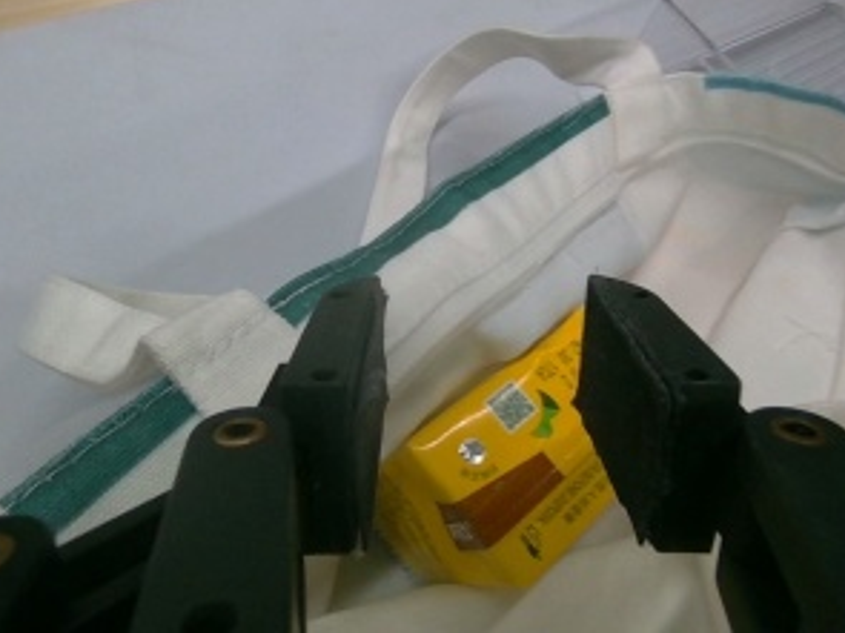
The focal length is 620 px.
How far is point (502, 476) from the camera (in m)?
0.14
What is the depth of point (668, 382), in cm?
7.4
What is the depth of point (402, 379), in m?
0.14
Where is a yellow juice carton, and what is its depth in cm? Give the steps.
Position in the image: (505, 462)
Opposite edges: (463, 396), (574, 541)
Apparent size = sqrt((574 - 463)^2 + (541 - 396)^2) = 183 px
Physical size ≈ 4.2 cm
Depth = focal length * physical size / apparent size = 620 * 4.2 / 183 = 14.2 cm
